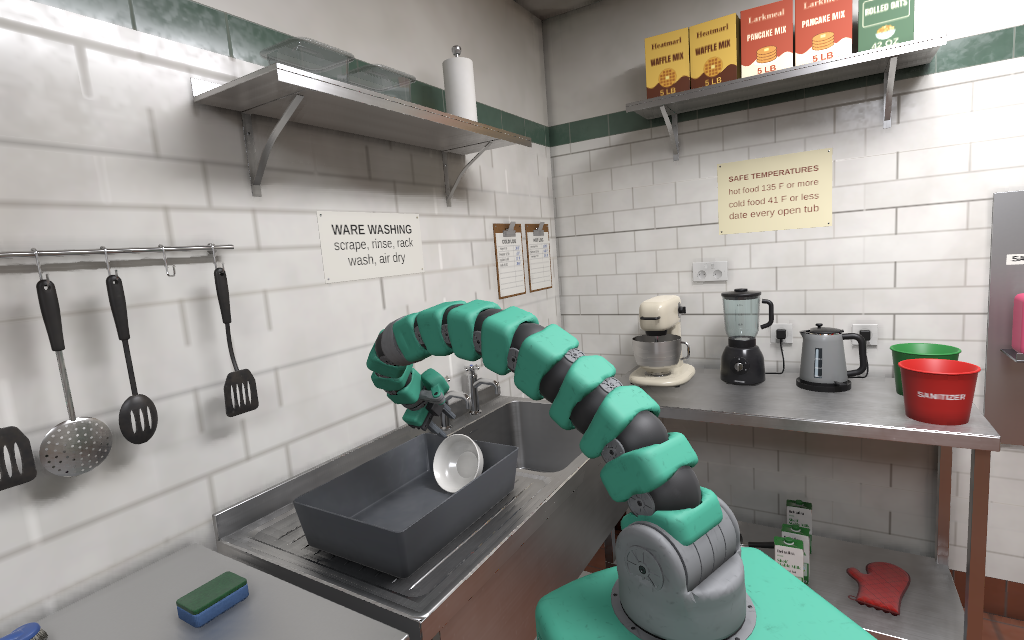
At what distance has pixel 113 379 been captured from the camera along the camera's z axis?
101.5 centimetres

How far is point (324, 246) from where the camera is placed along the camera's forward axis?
4.716 ft

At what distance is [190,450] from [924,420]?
6.486 feet

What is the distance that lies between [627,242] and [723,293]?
56.0cm

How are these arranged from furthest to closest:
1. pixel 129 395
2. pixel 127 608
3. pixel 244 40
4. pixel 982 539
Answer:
1. pixel 982 539
2. pixel 244 40
3. pixel 129 395
4. pixel 127 608

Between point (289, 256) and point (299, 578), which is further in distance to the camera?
point (289, 256)

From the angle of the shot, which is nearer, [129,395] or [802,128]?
[129,395]

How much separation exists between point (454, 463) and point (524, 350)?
2.400 ft

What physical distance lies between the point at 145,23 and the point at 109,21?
0.068 metres

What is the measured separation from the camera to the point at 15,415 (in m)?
0.893

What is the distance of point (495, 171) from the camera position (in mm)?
2176

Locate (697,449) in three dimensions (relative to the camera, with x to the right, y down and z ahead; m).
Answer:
(0.877, 0.612, 2.445)

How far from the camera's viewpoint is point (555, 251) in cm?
265.7

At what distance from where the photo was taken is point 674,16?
2.213 m

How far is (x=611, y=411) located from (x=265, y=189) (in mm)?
1055

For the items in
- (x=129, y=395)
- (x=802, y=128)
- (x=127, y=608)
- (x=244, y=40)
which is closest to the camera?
(x=127, y=608)

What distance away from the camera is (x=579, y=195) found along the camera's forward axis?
8.386 feet

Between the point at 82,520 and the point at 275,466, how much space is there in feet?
1.308

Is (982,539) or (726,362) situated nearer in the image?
(982,539)

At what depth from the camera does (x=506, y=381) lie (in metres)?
2.256

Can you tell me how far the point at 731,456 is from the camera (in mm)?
2369

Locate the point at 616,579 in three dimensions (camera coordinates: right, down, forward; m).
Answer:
(0.154, 0.382, 0.761)

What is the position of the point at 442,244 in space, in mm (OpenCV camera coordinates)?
(-253, -274, 1879)
